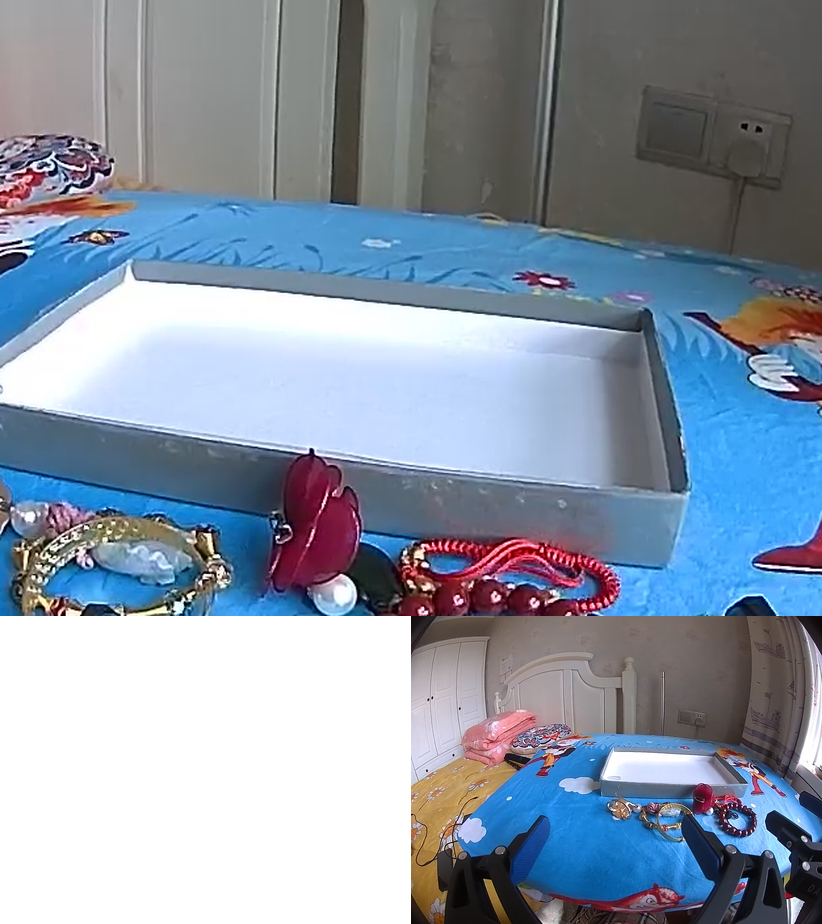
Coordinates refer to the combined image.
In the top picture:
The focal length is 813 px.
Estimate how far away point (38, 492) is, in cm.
29.0
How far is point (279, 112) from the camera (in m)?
1.004
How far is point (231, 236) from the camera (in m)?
0.571
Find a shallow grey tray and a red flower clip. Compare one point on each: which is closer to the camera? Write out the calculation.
Shallow grey tray: at (632, 513), depth ≈ 26.1 cm
Red flower clip: at (315, 540), depth ≈ 23.6 cm
Compare the depths: 23.6 < 26.1
Closer: red flower clip
